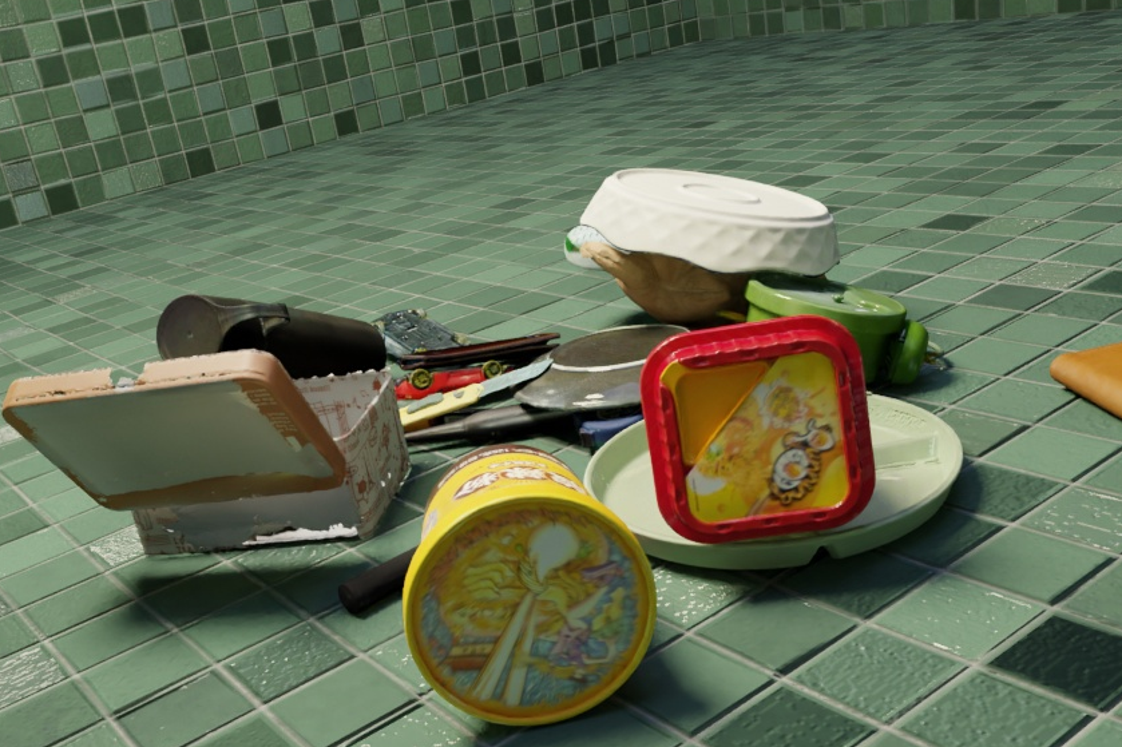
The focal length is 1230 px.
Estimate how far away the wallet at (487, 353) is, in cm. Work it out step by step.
Edge pixels: (396, 361), (560, 337)
Physical span ≈ 14.3 cm
Span in pixels = √((560 − 396)² + (361 − 337)²) = 166 px
Distance from the camera = focal length × physical span ÷ span in pixels = 1230 × 14.3 ÷ 166 = 106.0 cm
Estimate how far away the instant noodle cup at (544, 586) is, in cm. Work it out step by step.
Edge pixels: (528, 446), (528, 727)
Physical span ≈ 14.1 cm
Span in pixels = 727 − 446 = 281 px
Distance from the camera = focal length × physical span ÷ span in pixels = 1230 × 14.1 ÷ 281 = 61.7 cm
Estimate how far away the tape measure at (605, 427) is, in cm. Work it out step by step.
Edge pixels: (577, 435), (642, 418)
Physical span ≈ 4.9 cm
Span in pixels = √((642 − 577)² + (435 − 418)²) = 67 px
Distance from the camera = focal length × physical span ÷ span in pixels = 1230 × 4.9 ÷ 67 = 90.0 cm
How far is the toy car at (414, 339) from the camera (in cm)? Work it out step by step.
Edge pixels: (390, 358), (469, 337)
Physical span ≈ 7.7 cm
Span in pixels = √((469 − 390)² + (358 − 337)²) = 82 px
Distance from the camera = focal length × physical span ÷ span in pixels = 1230 × 7.7 ÷ 82 = 115.5 cm
